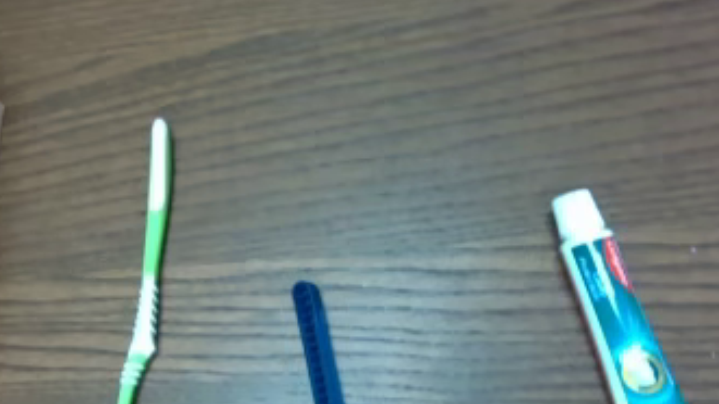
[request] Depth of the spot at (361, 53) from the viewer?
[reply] 36 centimeters
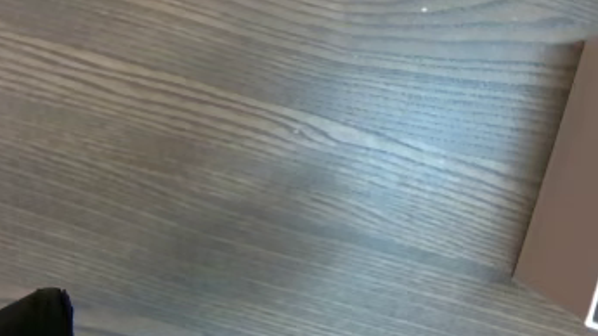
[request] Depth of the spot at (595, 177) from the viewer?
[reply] 32 centimeters
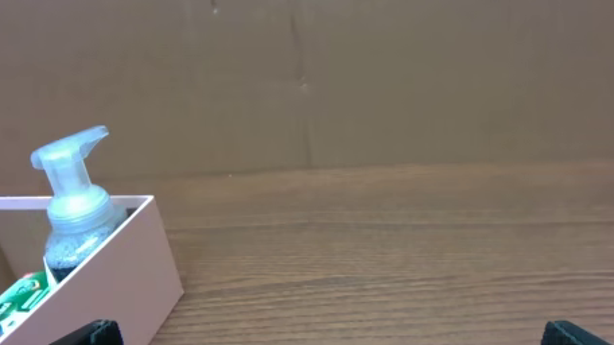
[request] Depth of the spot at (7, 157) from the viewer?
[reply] 71 centimeters
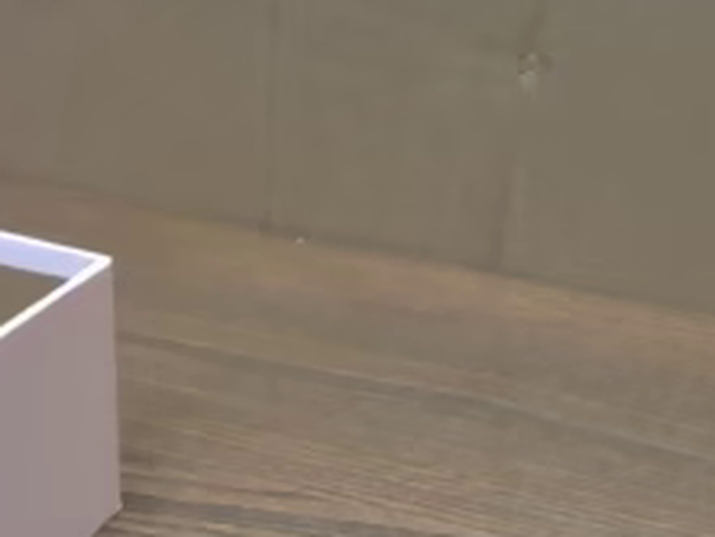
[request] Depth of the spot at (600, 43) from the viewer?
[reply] 56 centimeters
